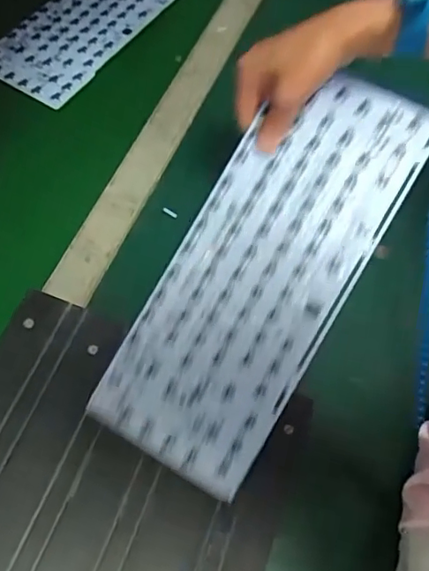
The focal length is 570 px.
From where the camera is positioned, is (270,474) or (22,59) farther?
(22,59)

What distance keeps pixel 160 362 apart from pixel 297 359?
10.1 cm

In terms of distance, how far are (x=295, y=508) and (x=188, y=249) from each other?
0.669ft

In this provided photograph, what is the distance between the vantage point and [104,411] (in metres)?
0.425

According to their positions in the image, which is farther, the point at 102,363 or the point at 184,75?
the point at 184,75

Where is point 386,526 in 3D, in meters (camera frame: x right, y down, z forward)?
(0.121, 0.172, 0.417)

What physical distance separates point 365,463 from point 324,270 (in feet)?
0.500

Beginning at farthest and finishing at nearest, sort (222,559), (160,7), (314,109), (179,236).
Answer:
(160,7) → (179,236) → (314,109) → (222,559)

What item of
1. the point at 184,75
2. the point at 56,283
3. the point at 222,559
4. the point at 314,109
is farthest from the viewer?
the point at 184,75

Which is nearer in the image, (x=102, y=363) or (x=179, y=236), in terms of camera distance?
(x=102, y=363)

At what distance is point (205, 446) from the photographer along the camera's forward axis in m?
0.412

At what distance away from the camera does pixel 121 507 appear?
0.396m

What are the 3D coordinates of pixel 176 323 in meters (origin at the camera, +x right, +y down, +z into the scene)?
(-0.029, 0.029, 0.427)

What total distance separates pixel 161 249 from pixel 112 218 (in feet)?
0.182

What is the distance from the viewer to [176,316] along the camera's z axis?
42.8cm

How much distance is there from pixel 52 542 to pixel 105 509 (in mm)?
40

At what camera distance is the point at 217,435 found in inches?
16.28

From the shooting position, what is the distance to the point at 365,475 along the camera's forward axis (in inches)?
17.18

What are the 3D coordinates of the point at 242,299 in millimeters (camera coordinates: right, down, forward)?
(20, 10, 425)

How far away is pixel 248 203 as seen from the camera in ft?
1.424

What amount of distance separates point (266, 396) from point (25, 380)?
0.186 metres

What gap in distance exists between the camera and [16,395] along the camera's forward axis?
1.405 ft

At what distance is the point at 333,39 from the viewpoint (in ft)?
1.265
